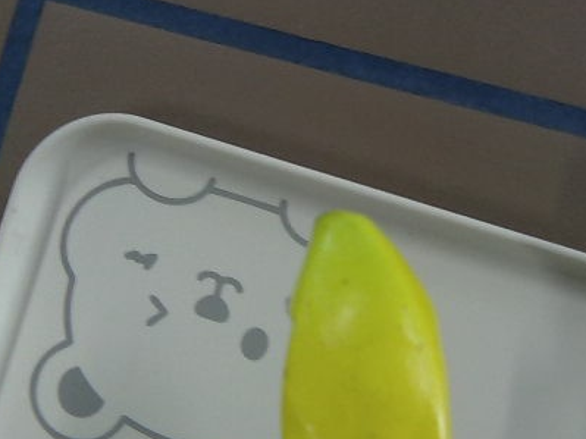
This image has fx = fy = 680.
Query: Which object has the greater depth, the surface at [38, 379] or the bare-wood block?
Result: no bare-wood block visible
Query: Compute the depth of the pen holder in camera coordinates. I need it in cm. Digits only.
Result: not in frame
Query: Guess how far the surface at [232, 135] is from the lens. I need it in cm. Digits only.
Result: 23.7
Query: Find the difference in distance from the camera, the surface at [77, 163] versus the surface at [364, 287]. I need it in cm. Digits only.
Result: 9.9
